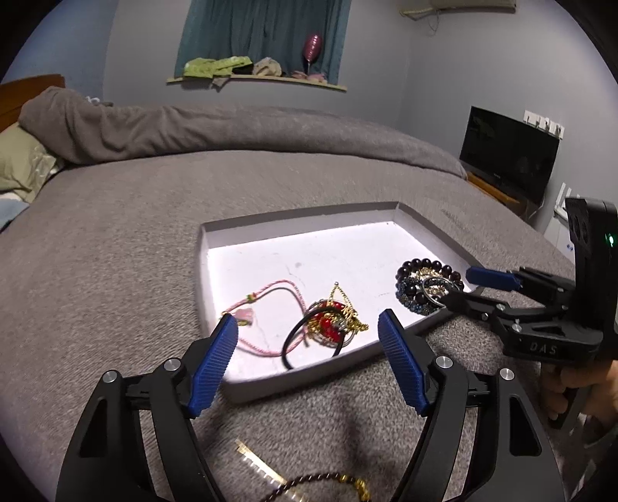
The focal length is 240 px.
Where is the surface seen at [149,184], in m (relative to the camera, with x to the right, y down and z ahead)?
(-0.338, -0.150, 0.404)

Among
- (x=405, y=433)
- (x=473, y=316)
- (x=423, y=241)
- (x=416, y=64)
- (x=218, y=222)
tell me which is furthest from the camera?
(x=416, y=64)

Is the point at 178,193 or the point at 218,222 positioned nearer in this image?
the point at 218,222

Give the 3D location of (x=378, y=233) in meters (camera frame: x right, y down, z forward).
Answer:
(0.099, -0.031, 0.329)

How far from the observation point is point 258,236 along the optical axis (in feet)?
0.925

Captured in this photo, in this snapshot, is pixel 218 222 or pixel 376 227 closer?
pixel 218 222

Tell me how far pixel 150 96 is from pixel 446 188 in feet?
7.305

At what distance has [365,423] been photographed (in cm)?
12.9

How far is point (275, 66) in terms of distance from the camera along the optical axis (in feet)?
5.654

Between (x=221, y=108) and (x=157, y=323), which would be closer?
(x=157, y=323)

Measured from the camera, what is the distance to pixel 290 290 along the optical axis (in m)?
0.225

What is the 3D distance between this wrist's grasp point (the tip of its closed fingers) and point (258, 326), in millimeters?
72

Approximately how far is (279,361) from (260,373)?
1.7 centimetres

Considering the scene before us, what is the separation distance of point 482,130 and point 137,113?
6.190ft

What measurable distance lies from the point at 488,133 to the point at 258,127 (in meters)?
1.492

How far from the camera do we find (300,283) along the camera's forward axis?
0.235 metres

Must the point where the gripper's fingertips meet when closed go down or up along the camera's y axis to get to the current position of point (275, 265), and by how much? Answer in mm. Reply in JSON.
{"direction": "up", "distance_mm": 23}

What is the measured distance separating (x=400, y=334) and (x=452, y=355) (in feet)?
0.439

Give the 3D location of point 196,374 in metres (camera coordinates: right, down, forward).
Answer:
(-0.038, 0.040, 0.066)

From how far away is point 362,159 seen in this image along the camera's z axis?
696 millimetres

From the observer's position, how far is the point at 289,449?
0.112 metres

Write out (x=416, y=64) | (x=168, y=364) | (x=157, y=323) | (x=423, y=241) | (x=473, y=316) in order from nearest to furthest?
(x=168, y=364)
(x=473, y=316)
(x=157, y=323)
(x=423, y=241)
(x=416, y=64)

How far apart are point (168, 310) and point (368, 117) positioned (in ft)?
8.287

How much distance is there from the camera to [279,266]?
0.253 metres

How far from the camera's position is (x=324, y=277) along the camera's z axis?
0.247m

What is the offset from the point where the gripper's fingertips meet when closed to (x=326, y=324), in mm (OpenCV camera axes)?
(14, 20, 52)

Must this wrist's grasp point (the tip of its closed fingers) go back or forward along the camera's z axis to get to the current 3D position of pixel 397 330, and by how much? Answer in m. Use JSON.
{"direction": "back", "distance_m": 0.039}
